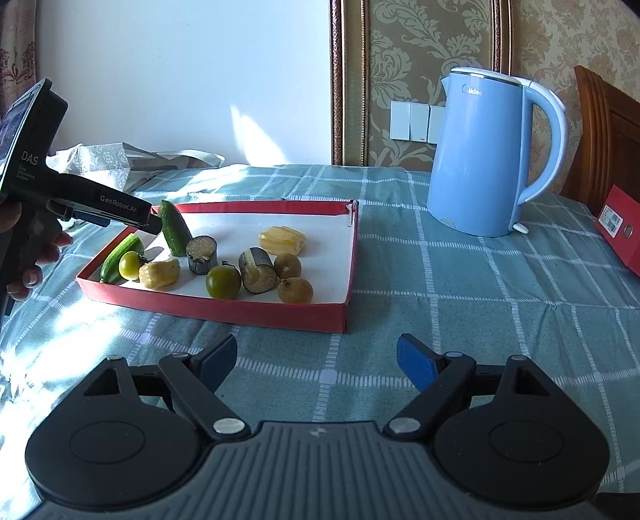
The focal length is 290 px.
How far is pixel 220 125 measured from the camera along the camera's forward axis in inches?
29.65

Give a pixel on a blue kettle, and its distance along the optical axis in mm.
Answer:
(486, 156), 333 mm

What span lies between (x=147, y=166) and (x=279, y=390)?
643 millimetres

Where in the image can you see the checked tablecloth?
(460, 304)

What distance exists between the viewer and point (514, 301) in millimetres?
269

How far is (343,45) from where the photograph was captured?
19.93 inches

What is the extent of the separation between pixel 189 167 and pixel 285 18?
48.7 centimetres

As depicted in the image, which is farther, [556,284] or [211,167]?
[211,167]

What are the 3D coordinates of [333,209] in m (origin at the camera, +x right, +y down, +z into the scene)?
(0.022, -0.074, 0.386)

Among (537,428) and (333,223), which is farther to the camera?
(333,223)

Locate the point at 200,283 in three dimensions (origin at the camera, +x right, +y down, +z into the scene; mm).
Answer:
(-127, 19, 308)

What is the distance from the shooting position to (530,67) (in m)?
0.472

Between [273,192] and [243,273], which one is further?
[273,192]

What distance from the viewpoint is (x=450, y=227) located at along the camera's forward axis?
40.3 centimetres

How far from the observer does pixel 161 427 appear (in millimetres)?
51

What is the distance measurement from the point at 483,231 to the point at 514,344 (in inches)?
7.85

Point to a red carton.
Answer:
(622,228)

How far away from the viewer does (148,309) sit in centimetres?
27.2

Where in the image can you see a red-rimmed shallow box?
[256,310]

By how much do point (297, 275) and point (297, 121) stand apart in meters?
0.556

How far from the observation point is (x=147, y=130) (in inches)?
30.63
